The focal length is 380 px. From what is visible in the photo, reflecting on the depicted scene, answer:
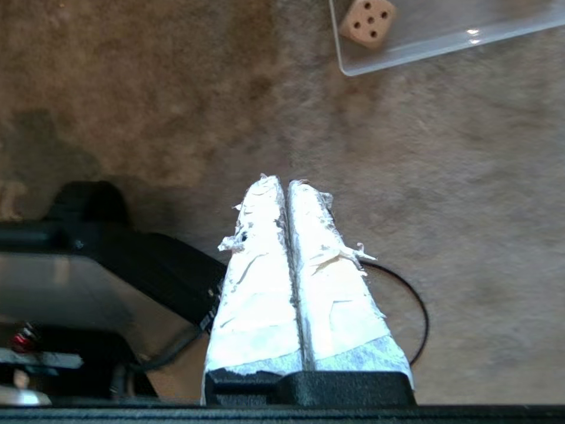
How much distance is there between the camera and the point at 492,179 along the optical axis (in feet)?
1.827

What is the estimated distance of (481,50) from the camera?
19.51 inches

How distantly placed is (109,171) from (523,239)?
64.5cm

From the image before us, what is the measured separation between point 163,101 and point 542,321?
697mm

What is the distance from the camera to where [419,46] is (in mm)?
492

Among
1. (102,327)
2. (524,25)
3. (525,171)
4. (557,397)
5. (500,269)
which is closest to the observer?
(102,327)

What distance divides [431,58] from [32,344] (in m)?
0.597

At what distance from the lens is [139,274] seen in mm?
375

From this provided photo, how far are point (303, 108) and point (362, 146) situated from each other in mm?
100

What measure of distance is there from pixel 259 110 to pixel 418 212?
0.917 ft

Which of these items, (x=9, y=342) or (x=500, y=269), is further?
(x=500, y=269)

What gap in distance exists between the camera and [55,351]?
408 millimetres

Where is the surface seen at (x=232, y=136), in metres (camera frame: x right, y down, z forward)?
(-0.075, -0.110, 0.555)

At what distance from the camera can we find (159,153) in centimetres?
57.1

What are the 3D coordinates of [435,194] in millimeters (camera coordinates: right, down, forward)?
(221, -26, 570)

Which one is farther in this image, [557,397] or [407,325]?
[557,397]

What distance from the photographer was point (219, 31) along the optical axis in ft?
1.643

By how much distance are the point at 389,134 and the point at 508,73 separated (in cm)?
16.0

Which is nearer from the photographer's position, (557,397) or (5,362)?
(5,362)

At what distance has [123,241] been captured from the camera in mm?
396

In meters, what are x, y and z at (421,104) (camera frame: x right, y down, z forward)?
(0.184, -0.144, 0.523)

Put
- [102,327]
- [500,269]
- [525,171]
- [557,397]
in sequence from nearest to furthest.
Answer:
[102,327] → [525,171] → [500,269] → [557,397]

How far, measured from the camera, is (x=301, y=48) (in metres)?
0.504
